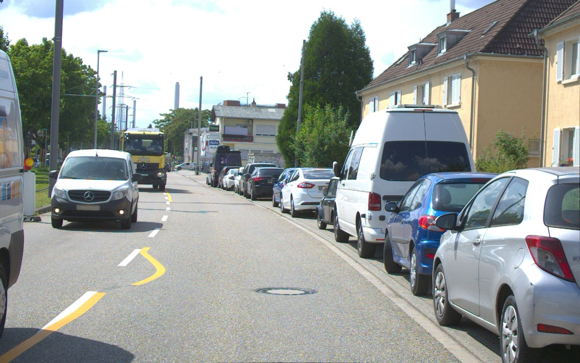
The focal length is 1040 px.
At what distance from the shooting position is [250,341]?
879cm

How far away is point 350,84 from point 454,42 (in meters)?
26.5

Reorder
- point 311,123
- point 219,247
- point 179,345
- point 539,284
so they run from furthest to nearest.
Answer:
point 311,123 > point 219,247 > point 179,345 > point 539,284

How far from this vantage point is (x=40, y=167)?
974 cm

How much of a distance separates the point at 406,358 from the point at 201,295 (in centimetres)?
408

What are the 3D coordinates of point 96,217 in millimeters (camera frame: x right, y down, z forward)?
(-4249, 861, 22917)

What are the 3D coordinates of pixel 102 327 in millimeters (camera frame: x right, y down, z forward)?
(-1689, 1356, 9442)

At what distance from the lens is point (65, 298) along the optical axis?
11.4m

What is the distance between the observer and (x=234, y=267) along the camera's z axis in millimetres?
15026

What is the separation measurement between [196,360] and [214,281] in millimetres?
5365

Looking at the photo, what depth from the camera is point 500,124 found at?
43.8 metres

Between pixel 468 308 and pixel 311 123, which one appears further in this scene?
pixel 311 123

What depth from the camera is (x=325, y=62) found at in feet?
260

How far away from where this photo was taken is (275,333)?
9340 mm

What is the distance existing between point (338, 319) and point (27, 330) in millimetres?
3027

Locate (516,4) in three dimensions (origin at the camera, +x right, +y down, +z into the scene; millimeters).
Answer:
(10979, -8283, 49832)

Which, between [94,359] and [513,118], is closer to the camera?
[94,359]

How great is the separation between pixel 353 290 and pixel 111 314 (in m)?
3.50

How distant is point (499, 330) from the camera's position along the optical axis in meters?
7.92

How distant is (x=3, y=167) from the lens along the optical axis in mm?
8301

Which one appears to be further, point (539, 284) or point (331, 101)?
point (331, 101)

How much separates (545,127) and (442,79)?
8.06m

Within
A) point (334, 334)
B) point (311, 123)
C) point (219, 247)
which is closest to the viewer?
point (334, 334)
